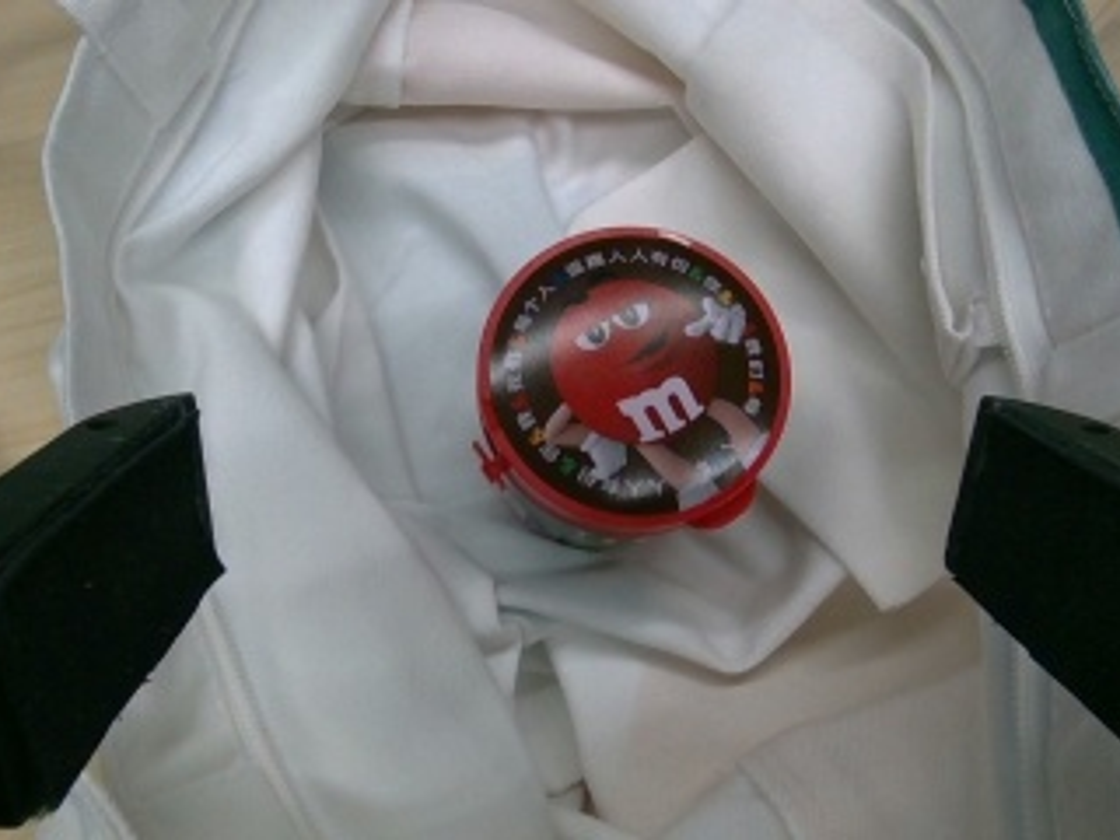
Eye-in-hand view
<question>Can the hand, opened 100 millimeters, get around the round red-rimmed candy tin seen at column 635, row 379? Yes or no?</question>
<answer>Yes.</answer>
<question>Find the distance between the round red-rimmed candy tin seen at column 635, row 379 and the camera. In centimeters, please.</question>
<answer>Somewhere near 15.2 centimeters.</answer>
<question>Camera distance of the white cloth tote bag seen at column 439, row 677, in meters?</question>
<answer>Its depth is about 0.155 meters.</answer>
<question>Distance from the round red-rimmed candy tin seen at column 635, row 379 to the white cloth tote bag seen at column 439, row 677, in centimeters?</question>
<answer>They're about 7.2 centimeters apart.</answer>
